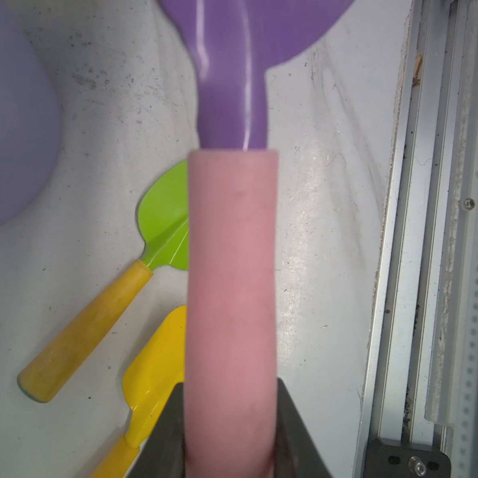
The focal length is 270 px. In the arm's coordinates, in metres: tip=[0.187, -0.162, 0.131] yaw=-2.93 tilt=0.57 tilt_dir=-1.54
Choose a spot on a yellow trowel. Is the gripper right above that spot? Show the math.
Yellow trowel: pixel (155, 371)
Spot straight below the gripper: (212, 389)
Gap right in the picture ≈ -0.029 m
Gap up in the picture ≈ -0.033 m, after correcting for the viewing angle (in raw pixels, the point is above the landing spot)
Picture right, in the arm's axes = (cos(yaw), sin(yaw)) = (cos(-2.93), sin(-2.93)) = (-0.978, -0.210)
Picture up, in the arm's axes = (-sin(yaw), cos(yaw)) = (0.210, -0.978)
Move = gap right · picture right + gap up · picture up = -0.029 · (-0.978, -0.210) + (-0.033) · (0.210, -0.978) = (0.021, 0.038) m
Goal = tip + move = (0.187, -0.162) + (0.021, 0.038) = (0.208, -0.124) m
Distance to move = √(0.021² + 0.038²) = 0.043 m
Lined up (within 0.02 m)? 0.043 ≥ 0.02, so no
